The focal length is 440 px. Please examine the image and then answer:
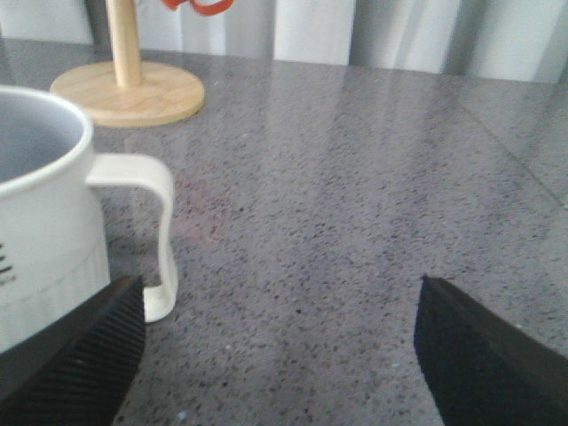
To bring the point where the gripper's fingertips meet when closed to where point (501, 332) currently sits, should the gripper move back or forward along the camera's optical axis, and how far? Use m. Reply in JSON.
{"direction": "back", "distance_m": 0.035}

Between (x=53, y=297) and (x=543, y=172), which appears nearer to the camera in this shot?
(x=53, y=297)

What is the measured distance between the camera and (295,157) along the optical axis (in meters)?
0.343

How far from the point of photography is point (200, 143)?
0.345 m

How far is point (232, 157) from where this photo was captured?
1.092 feet

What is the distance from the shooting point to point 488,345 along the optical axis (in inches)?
3.01

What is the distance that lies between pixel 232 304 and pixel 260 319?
0.054ft

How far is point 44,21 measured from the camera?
50.2 cm

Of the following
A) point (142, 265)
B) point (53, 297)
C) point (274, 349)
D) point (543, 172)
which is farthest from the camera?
point (543, 172)

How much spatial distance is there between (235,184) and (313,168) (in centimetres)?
6.5

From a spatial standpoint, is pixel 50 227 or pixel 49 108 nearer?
pixel 50 227

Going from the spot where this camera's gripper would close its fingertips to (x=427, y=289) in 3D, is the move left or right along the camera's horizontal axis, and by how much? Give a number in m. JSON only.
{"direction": "right", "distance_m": 0.031}

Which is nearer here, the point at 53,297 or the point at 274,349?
the point at 53,297

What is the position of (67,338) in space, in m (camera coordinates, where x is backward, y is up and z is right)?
(-0.081, -0.025, -0.039)

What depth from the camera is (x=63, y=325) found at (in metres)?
0.086

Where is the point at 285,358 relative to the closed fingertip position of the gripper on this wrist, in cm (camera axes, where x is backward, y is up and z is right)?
(-7.8, -3.7, -0.1)

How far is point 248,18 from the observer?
0.521m

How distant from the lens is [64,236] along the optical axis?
14.1 centimetres

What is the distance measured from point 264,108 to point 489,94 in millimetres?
278

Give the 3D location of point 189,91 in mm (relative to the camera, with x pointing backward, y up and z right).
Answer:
(-401, 102, -84)

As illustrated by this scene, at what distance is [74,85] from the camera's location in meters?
0.384

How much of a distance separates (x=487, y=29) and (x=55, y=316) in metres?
0.580

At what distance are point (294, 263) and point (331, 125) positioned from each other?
0.190 metres

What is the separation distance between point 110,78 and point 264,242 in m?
0.249

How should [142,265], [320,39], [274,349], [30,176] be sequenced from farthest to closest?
[320,39] > [142,265] > [274,349] > [30,176]

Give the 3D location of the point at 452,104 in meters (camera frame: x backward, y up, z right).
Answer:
(-0.474, 0.106, 0.184)

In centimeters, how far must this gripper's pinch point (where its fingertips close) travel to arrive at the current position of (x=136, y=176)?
7.5
